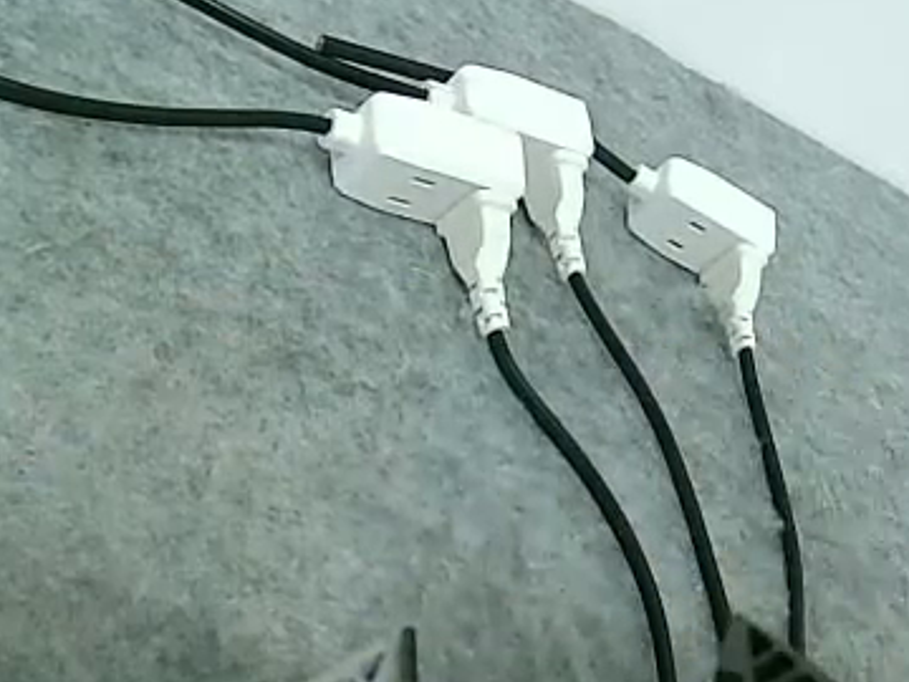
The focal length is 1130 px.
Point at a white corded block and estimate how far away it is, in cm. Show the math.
Position in the image: (695, 215)
Edge pixels: (685, 267), (761, 203)
Size in the image = sqrt((761 - 685)^2 + (267 - 203)^2) = 99 px
Actual size: about 3.6 cm
Distance from the camera = focal length * actual size / size in the image = 1130 * 3.6 / 99 = 41.1 cm
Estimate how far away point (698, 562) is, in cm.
33.0
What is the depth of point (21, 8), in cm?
28.1
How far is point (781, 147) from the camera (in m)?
0.560
